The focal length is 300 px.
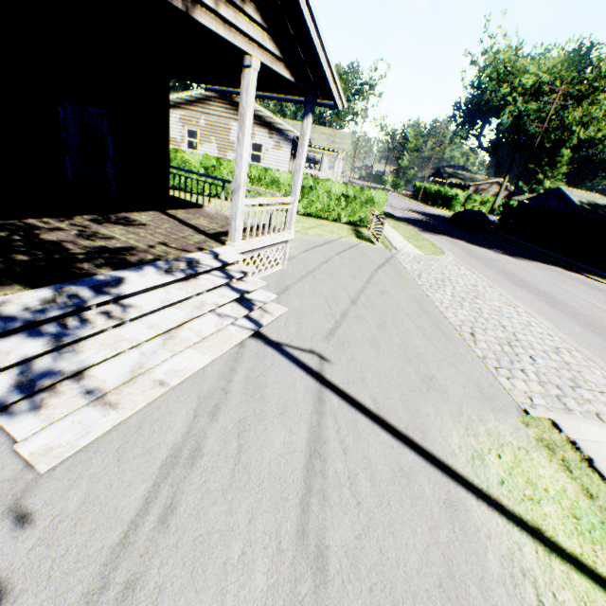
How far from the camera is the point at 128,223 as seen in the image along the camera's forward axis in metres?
7.05

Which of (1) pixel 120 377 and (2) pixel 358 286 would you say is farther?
(2) pixel 358 286

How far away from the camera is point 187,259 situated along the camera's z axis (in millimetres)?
5500

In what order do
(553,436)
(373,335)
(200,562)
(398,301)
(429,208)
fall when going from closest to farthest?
(200,562) → (553,436) → (373,335) → (398,301) → (429,208)

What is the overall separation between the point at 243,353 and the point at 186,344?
102 cm

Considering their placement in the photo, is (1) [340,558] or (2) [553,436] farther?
(2) [553,436]

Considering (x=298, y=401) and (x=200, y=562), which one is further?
(x=298, y=401)

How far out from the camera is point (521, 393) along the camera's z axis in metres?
5.55

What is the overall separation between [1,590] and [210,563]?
1.42m

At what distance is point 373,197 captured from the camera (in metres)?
17.4

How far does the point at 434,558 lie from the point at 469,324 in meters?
6.30

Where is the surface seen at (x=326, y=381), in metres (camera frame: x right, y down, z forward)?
(0.37, 1.25, 4.86)

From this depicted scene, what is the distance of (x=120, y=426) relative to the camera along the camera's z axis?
11.4 feet

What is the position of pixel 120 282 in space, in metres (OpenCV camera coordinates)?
(-2.64, -0.29, 4.39)

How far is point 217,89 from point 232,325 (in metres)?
7.70

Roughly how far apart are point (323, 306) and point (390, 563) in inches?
203

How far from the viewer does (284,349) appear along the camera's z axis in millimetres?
5422

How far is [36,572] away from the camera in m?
2.26

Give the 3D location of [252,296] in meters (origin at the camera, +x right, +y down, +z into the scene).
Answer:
(-1.04, -0.13, 6.22)

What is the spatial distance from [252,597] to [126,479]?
5.14 ft

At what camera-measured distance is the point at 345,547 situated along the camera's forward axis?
2.78 m

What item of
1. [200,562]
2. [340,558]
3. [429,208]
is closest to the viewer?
[200,562]

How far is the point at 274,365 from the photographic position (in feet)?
16.3
